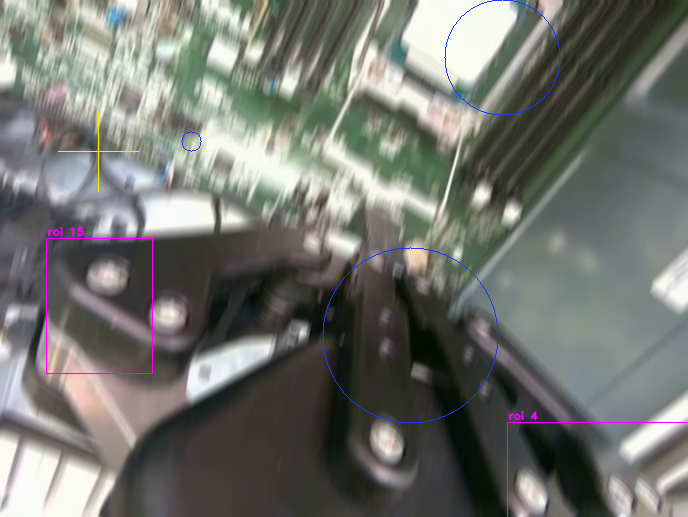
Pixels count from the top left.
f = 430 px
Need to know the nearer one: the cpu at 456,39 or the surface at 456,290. the cpu at 456,39
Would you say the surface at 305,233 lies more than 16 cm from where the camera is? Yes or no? no
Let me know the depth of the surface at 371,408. about 7 cm
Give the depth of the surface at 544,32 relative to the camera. about 21 cm
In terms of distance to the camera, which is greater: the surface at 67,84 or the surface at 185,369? the surface at 67,84
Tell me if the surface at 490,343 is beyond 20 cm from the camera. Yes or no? no
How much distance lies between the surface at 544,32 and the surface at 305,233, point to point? about 18 cm
